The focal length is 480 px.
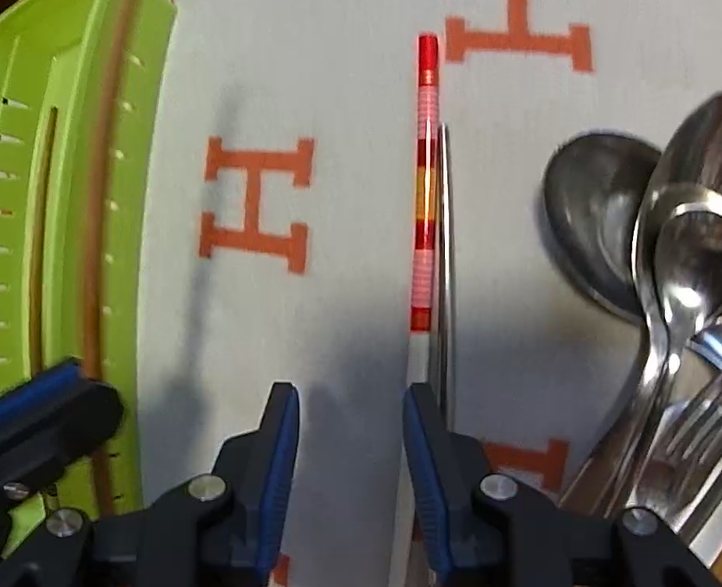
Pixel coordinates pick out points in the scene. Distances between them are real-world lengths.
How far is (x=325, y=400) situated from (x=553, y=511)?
3.56 inches

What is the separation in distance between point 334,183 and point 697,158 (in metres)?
0.105

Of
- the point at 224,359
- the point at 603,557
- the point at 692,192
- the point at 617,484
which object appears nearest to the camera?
the point at 603,557

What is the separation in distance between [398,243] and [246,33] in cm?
10.3

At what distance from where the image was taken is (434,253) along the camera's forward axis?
13.5 centimetres

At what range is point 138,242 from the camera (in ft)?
0.591

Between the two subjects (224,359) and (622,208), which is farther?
(224,359)

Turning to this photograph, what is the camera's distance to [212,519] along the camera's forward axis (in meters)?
0.073

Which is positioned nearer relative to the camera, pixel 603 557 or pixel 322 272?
pixel 603 557

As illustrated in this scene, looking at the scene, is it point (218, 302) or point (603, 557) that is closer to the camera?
point (603, 557)

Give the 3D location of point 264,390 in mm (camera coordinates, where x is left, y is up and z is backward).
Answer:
(33, -34, -159)

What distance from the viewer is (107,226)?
16.3 centimetres

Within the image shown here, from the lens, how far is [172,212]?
0.174 m

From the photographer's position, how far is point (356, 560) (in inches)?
5.81

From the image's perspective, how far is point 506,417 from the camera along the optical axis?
0.423 feet

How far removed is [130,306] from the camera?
17.9 cm

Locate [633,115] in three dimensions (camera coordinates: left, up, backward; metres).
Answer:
(-0.077, 0.049, -0.112)

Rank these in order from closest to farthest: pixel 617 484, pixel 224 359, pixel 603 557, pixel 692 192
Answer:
pixel 603 557 < pixel 692 192 < pixel 617 484 < pixel 224 359

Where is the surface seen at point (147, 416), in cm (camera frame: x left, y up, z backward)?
(9.0, -5.3, -18.3)

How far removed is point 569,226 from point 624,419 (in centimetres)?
5.4

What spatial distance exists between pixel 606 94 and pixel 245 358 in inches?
5.67

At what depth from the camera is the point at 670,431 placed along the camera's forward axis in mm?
104

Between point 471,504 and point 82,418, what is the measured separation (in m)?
0.102
